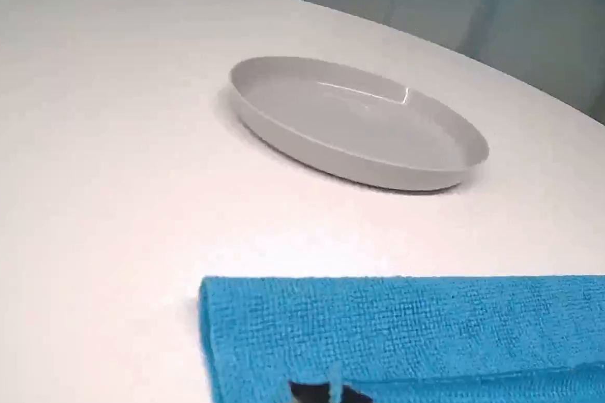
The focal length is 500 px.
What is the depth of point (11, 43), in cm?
32.6
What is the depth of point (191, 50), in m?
0.410
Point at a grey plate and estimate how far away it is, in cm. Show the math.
Position in the image: (347, 121)
Edges: (233, 87), (480, 163)
Apparent size = √((480 − 233)² + (163 − 87)²) = 258 px
Actual size ≈ 17.8 cm
Depth = focal length × actual size ÷ apparent size = 500 × 17.8 ÷ 258 = 34.5 cm
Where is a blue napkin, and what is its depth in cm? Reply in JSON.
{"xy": [559, 385], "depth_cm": 18.4}
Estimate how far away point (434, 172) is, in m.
0.289
